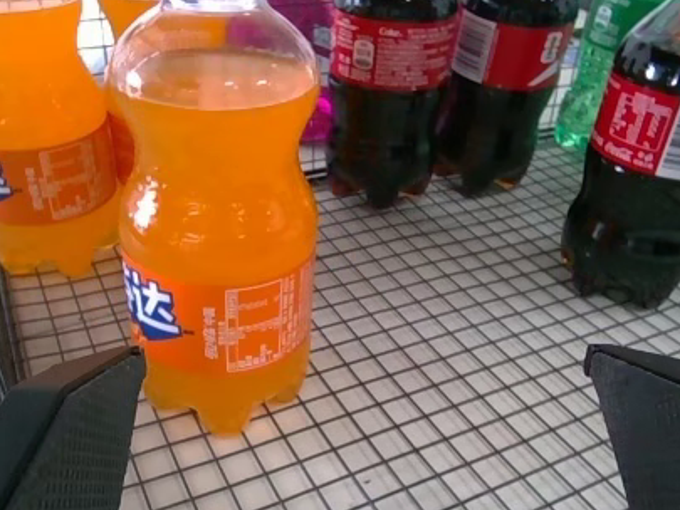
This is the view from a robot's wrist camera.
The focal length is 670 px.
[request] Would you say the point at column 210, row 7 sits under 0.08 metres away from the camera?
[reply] no
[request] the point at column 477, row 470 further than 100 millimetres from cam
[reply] yes
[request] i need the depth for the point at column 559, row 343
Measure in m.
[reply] That's 0.291 metres.
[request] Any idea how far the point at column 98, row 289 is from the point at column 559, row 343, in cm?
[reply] Estimated: 20.5 centimetres.
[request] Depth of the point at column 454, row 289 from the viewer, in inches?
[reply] 12.6 inches or so.
